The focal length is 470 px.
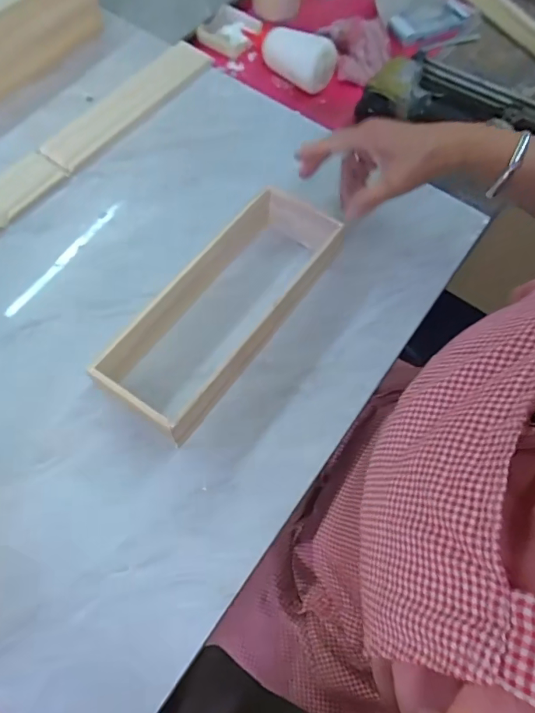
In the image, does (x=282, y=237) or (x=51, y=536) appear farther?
(x=282, y=237)

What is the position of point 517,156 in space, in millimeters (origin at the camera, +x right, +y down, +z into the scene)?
(231, -183, 440)

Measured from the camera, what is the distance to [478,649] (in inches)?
6.80

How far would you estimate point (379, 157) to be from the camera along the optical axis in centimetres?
46.0

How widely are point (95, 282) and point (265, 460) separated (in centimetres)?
26.5

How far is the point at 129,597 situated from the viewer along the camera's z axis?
0.392 meters

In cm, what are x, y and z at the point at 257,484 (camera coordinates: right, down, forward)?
(-0.9, 12.3, 44.0)

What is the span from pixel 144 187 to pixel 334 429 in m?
0.370

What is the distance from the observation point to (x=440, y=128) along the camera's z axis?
0.459 metres

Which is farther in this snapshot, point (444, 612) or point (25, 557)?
point (25, 557)

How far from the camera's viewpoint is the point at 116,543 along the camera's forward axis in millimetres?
413

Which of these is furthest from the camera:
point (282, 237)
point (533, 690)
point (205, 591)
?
point (282, 237)

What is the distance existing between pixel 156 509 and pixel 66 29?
63.0cm

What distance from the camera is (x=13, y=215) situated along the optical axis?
21.64 inches

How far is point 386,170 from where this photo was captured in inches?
17.96

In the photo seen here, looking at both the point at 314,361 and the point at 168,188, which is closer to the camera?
the point at 314,361

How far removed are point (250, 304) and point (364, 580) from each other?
0.341 m

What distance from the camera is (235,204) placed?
61.2cm

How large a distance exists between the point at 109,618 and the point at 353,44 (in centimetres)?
78.1

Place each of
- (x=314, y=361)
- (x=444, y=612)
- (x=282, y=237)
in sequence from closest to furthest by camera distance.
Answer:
(x=444, y=612)
(x=314, y=361)
(x=282, y=237)

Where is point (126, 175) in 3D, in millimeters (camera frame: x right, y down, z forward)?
(-171, -219, 578)

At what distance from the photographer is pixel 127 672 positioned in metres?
0.368

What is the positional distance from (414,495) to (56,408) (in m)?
0.358
